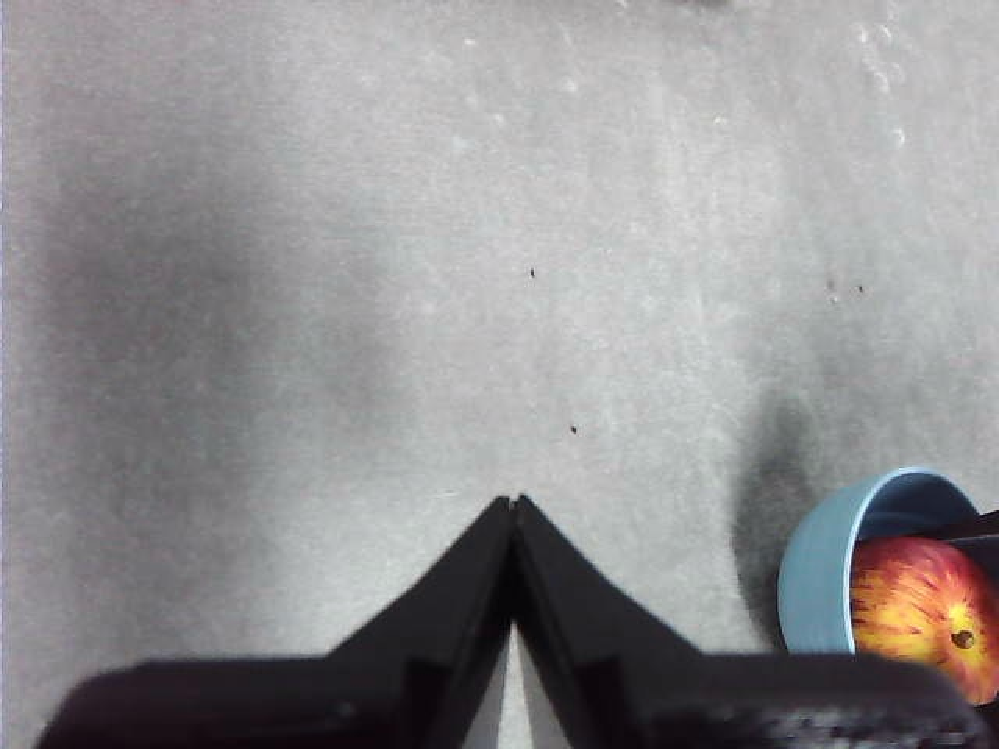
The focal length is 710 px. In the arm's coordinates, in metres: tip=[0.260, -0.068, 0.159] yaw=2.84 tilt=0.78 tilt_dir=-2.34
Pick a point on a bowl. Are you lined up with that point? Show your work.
Bowl: at (815, 570)
Going straight down, the gripper lands at: (341, 581)
Error right in the picture ≈ 0.178 m
Error up in the picture ≈ 0.005 m
Picture right, in the arm's axes = (cos(yaw), sin(yaw)) = (cos(2.84), sin(2.84)) = (-0.955, 0.297)
Picture up, in the arm's axes = (-sin(yaw), cos(yaw)) = (-0.297, -0.955)
Move = error right × picture right + error up × picture up = 0.178 × (-0.955, 0.297) + 0.005 × (-0.297, -0.955) = (-0.171, 0.048) m
Goal = tip + move = (0.260, -0.068) + (-0.171, 0.048) = (0.089, -0.020) m
Length of the move = √((-0.171)² + 0.048²) = 0.178 m
Lined up (within 0.02 m)? 0.178 ≥ 0.02, so no
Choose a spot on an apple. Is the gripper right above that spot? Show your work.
Apple: at (921, 610)
Going straight down, the gripper lands at: (341, 581)
Error right in the picture ≈ 0.209 m
Error up in the picture ≈ -0.011 m
Picture right, in the arm's axes = (cos(yaw), sin(yaw)) = (cos(2.84), sin(2.84)) = (-0.955, 0.297)
Picture up, in the arm's axes = (-sin(yaw), cos(yaw)) = (-0.297, -0.955)
Move = error right × picture right + error up × picture up = 0.209 × (-0.955, 0.297) + (-0.011) × (-0.297, -0.955) = (-0.196, 0.073) m
Goal = tip + move = (0.260, -0.068) + (-0.196, 0.073) = (0.064, 0.005) m
Length of the move = √((-0.196)² + 0.073²) = 0.209 m
Lined up (within 0.02 m)? 0.209 ≥ 0.02, so no
